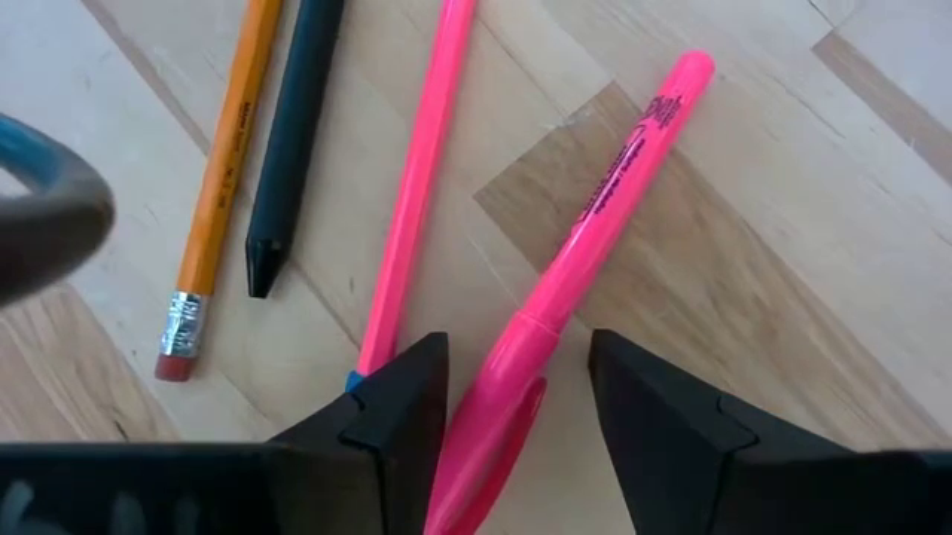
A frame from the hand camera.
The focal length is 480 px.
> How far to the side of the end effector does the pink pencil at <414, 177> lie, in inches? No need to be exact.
Left 1in
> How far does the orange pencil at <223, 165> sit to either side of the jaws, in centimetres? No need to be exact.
Left 7cm
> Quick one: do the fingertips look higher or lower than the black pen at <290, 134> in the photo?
Lower
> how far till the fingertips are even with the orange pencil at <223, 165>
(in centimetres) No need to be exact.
Roughly 1cm
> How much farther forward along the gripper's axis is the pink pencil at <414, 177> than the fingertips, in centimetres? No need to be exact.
Roughly 1cm
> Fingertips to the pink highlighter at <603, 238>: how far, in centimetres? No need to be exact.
Roughly 3cm
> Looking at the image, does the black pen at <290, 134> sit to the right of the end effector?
No
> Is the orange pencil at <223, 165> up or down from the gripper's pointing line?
Up
